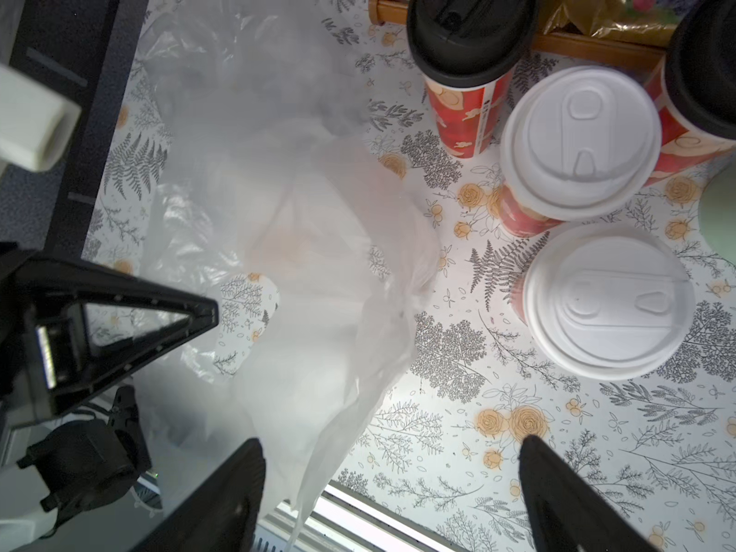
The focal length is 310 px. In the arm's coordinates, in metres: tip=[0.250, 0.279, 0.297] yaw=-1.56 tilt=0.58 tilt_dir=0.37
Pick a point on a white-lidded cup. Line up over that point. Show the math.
White-lidded cup: pixel (603, 294)
Where the gripper would land: (442, 344)
Offset right in the picture ≈ 0.101 m
Offset up in the picture ≈ 0.051 m
Picture right, in the arm's axes = (cos(yaw), sin(yaw)) = (cos(-1.56), sin(-1.56)) = (0.011, -1.000)
Picture up, in the arm's axes = (-sin(yaw), cos(yaw)) = (1.000, 0.011)
Move = offset right * picture right + offset up * picture up = 0.101 * (0.011, -1.000) + 0.051 * (1.000, 0.011) = (0.052, -0.100) m
Goal = tip + move = (0.250, 0.279) + (0.052, -0.100) = (0.302, 0.179) m
Distance to move = sqrt(0.052^2 + (-0.100)^2) = 0.113 m
Lined up to begin with (within 0.02 m)? 0.113 >= 0.02, so no
